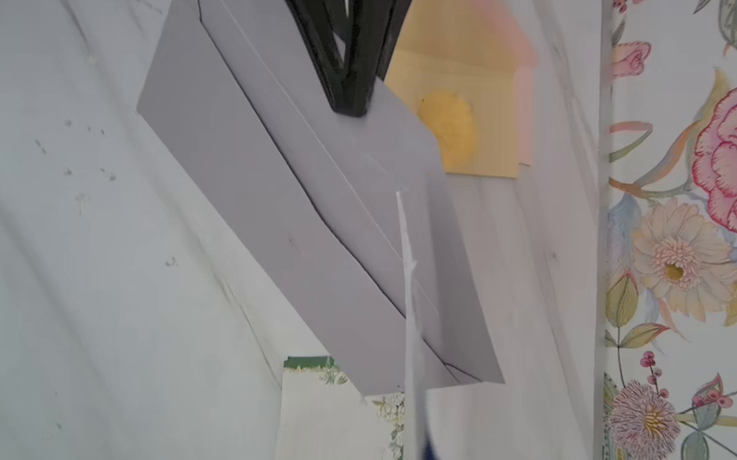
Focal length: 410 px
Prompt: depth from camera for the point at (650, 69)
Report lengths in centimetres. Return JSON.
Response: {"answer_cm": 52.7}

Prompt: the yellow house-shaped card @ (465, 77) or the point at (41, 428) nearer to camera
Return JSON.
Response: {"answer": "point at (41, 428)"}

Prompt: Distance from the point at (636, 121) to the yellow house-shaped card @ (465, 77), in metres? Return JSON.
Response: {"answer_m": 0.276}

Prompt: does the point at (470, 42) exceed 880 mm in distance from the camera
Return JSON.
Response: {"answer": false}

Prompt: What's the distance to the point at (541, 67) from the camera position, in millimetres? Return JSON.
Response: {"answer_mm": 495}

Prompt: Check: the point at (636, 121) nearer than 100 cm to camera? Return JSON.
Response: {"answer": true}

